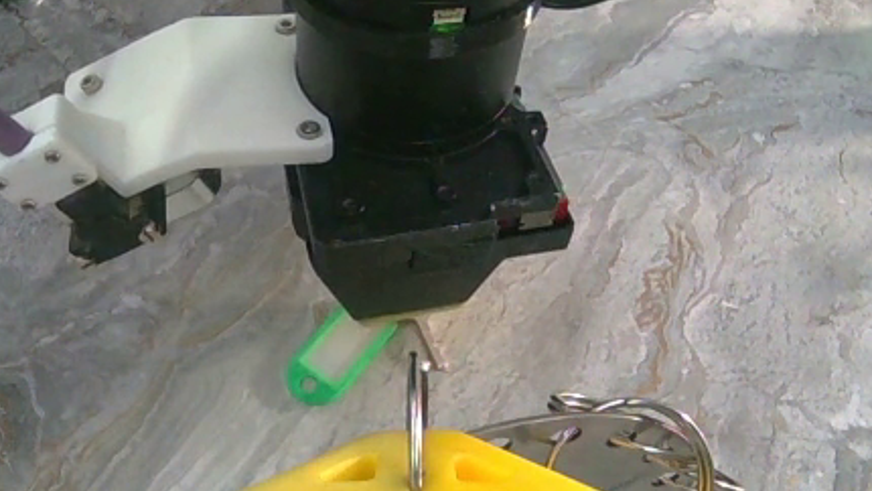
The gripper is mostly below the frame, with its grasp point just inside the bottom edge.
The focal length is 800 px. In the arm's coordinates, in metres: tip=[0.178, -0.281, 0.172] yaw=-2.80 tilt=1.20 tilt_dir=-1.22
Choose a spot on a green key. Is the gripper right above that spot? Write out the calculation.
Green key: at (329, 358)
Where the gripper would land: below the picture
Error right in the picture ≈ -0.028 m
Error up in the picture ≈ 0.097 m
Picture right, in the arm's axes = (cos(yaw), sin(yaw)) = (cos(-2.80), sin(-2.80)) = (-0.942, -0.335)
Picture up, in the arm's axes = (-sin(yaw), cos(yaw)) = (0.335, -0.942)
Move = error right * picture right + error up * picture up = -0.028 * (-0.942, -0.335) + 0.097 * (0.335, -0.942) = (0.059, -0.082) m
Target = tip + move = (0.178, -0.281) + (0.059, -0.082) = (0.237, -0.363) m
Distance to move = sqrt(0.059^2 + (-0.082)^2) = 0.101 m
Lined up (within 0.02 m)? 0.101 >= 0.02, so no
